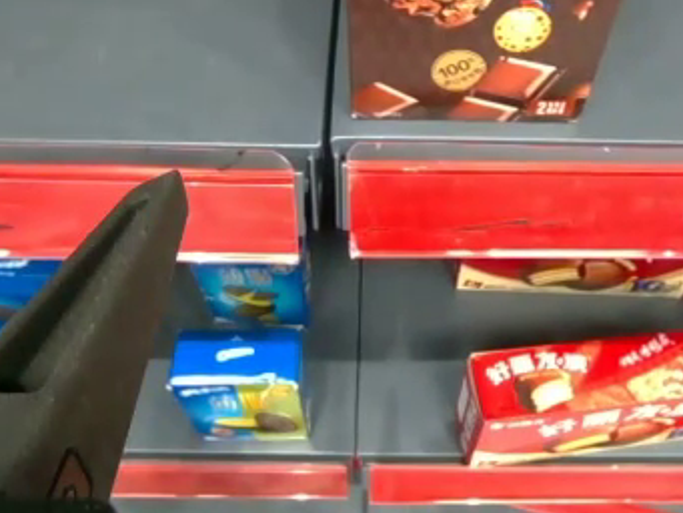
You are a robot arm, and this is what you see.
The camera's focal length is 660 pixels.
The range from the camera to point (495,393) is 50.2 cm.
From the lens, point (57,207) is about 26.7 cm away.
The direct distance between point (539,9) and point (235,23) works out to 15.3 cm.
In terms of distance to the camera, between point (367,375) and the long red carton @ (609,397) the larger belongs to point (367,375).
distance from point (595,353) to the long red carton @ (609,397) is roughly 3.5 cm
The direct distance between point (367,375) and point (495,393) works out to 15.1 cm.
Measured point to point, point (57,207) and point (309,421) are 36.8 cm apart.
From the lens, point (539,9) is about 20.8 cm away.
